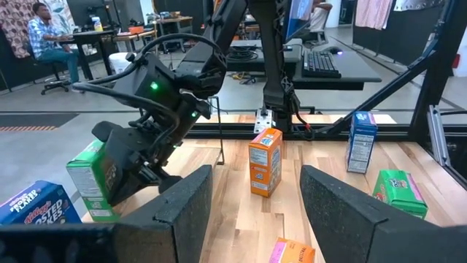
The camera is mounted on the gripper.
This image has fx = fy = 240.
> Say whether the blue box at column 41, row 205 is less than 70 centimetres from the pincer tips. Write 1 for yes and 0 for no.
1
> what sideways move puts the gripper in line with the orange box at column 265, row 145?
4.3 centimetres right.
> does the tool need to go right to center on the green box at column 396, row 191
Write 1 for yes and 0 for no.
1
> How far is it, along the gripper's heading, from the fingertips to the orange box at column 265, row 145?
~30.7 centimetres.
> find the forward offset of the green box at column 396, row 191 from the fingertips along the gripper's pointing direction
~17.2 centimetres.
